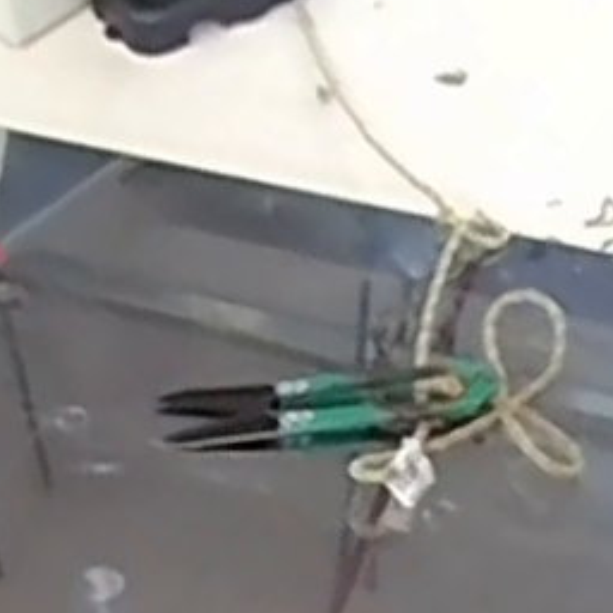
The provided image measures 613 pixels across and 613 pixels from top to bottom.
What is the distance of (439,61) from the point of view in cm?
58.1

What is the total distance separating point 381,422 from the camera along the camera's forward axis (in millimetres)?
430

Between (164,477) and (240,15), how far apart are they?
0.25 meters

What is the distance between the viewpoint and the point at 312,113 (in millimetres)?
551

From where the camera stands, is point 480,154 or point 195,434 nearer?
point 195,434

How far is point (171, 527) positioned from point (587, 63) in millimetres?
276

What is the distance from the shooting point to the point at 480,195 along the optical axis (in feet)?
1.73

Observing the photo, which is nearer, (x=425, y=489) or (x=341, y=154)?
(x=425, y=489)

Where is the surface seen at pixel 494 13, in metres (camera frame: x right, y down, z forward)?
(0.077, -0.121, 0.593)

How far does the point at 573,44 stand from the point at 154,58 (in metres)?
0.17

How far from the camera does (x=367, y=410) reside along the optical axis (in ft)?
1.42

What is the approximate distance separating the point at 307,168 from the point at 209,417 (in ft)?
0.40

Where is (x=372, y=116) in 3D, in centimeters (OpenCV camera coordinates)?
(2.5, -7.4, 55.3)

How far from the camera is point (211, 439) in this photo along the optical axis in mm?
427

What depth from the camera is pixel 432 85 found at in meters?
0.57

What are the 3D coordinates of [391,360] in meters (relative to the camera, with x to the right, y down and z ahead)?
(0.027, 0.017, 0.446)

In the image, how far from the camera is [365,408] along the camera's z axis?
43.1 cm

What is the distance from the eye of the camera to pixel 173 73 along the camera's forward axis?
1.890ft

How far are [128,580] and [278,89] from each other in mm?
242

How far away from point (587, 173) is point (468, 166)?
44mm
